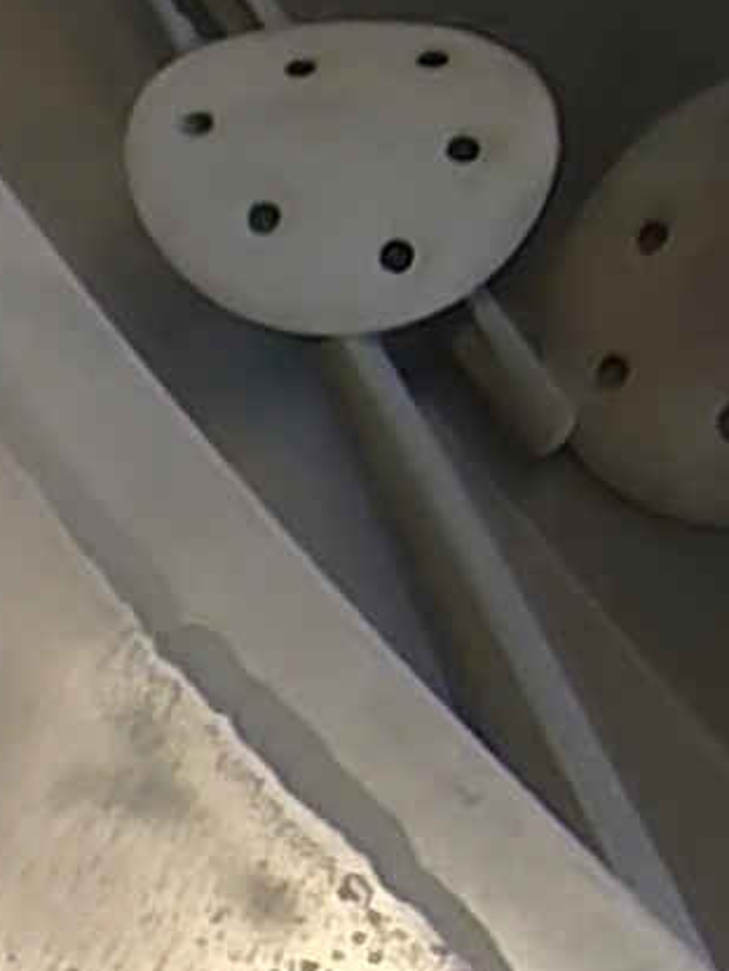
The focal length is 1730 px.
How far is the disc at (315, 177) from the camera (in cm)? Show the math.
Edges: (123, 160), (559, 160)
True size ≈ 12.6 cm
Apparent size = 559 − 123 = 436 px
Depth = focal length × true size / apparent size = 1730 × 12.6 / 436 = 50.0 cm
